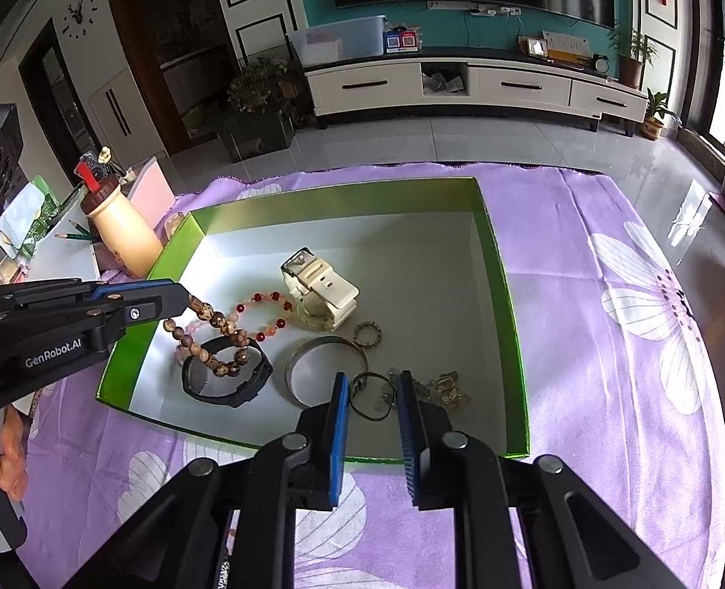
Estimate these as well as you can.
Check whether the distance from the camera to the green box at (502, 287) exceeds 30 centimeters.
No
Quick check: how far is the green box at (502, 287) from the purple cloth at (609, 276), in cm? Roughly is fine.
17 centimeters
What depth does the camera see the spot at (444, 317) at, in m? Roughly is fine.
0.23 meters
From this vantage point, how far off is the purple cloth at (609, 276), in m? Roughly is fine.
0.23 meters
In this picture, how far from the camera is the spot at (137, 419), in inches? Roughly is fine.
6 inches
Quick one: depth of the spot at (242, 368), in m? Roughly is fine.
0.24 meters
